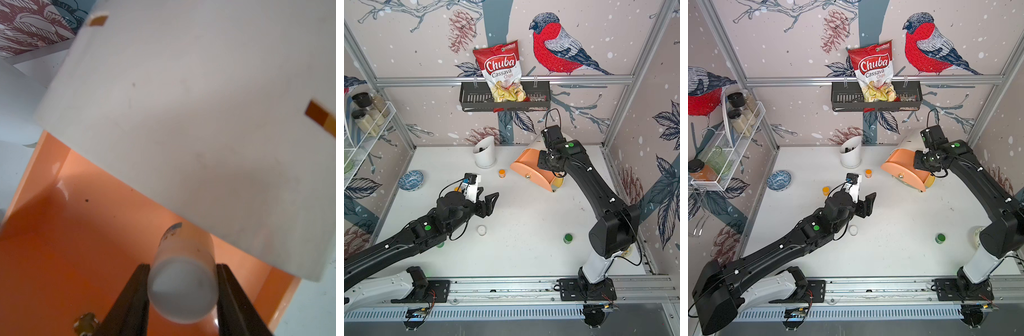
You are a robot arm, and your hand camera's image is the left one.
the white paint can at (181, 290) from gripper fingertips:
1.6cm
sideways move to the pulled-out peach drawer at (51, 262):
10.3cm to the left
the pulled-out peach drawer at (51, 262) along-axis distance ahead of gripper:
3.8cm
